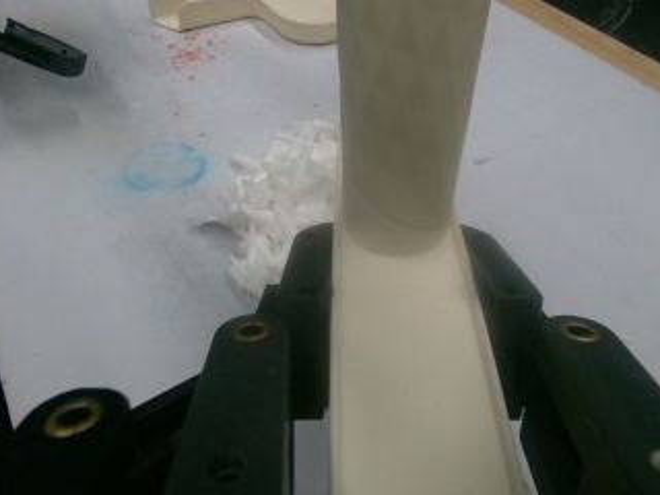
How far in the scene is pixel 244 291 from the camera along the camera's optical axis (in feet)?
0.73

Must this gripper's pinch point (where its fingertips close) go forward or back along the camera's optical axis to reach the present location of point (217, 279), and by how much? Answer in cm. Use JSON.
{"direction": "forward", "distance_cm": 11.7}

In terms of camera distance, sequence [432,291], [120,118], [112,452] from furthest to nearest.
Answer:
[120,118], [432,291], [112,452]

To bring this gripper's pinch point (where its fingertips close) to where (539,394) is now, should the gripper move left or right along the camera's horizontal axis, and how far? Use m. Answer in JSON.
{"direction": "right", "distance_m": 0.019}

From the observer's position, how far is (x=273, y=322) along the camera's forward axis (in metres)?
0.07

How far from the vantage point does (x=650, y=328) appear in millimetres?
222

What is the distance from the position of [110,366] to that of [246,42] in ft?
0.94

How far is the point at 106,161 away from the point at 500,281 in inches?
10.39

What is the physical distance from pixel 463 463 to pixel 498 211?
8.89 inches

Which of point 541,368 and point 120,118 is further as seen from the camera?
point 120,118

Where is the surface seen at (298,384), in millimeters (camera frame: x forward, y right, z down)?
(78, -5, 24)

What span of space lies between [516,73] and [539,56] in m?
0.04

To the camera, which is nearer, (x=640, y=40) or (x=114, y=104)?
(x=114, y=104)

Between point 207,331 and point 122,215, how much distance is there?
91mm

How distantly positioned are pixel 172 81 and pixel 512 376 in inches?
13.02

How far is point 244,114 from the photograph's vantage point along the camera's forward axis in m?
0.32

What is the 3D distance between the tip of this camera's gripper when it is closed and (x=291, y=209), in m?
0.14

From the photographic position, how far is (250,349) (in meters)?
0.07

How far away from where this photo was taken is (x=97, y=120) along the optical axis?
303mm

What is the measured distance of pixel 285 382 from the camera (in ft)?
0.20

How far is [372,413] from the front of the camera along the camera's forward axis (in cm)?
7.2

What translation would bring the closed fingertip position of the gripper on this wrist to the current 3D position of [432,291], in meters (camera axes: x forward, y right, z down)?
(-0.025, 0.005, 0.002)

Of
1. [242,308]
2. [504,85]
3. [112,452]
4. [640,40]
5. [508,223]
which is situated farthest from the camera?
[640,40]

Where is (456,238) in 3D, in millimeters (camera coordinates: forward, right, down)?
(95, 27, -2)

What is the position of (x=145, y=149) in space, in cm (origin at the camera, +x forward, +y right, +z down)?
(28.7, -11.5, -6.2)

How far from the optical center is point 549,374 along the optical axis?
0.07 metres

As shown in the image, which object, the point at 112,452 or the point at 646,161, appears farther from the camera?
the point at 646,161
